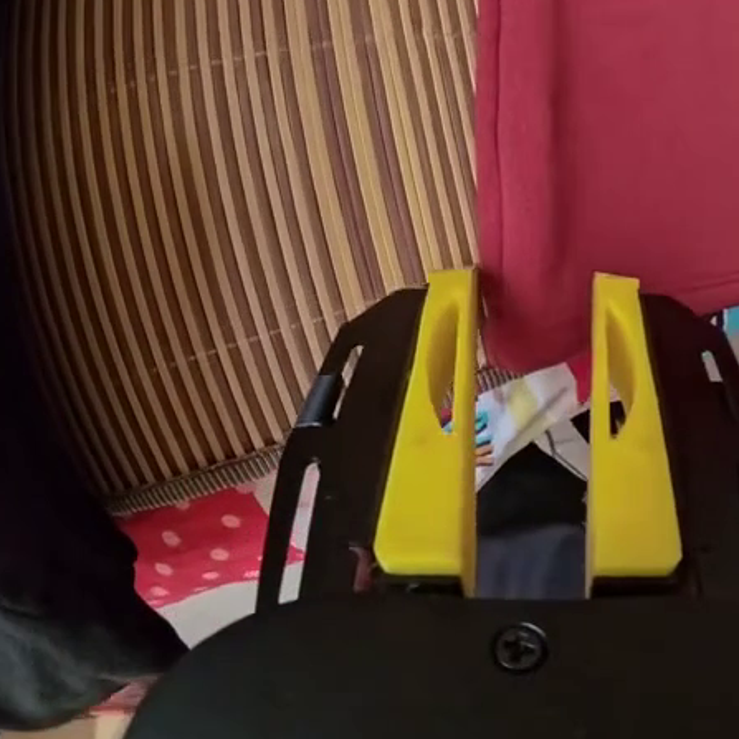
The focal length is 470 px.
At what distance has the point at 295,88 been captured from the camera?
154mm

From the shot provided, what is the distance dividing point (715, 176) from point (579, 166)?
0.088 m

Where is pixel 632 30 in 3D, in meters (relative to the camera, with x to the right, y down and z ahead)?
(0.108, -0.153, 0.148)

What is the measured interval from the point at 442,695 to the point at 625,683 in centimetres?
2.1

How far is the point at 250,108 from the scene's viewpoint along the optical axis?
0.155 meters

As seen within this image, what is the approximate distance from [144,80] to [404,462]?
161 millimetres

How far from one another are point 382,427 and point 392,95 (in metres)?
0.133

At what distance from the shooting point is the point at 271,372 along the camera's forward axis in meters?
0.185

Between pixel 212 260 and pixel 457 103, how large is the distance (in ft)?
0.364

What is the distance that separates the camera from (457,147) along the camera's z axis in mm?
168

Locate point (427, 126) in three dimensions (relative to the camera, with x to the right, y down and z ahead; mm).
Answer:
(18, -92, 164)

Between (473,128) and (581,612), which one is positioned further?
(473,128)

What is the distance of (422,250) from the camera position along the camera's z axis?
17.9cm

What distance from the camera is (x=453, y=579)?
0.223 ft

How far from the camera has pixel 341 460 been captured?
3.39 inches

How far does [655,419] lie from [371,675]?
62 millimetres

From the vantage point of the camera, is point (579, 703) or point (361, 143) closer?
point (579, 703)

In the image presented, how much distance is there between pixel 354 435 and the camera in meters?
0.089

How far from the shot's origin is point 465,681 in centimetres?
5.0

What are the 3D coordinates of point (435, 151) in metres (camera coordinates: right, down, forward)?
(0.022, -0.084, 0.167)
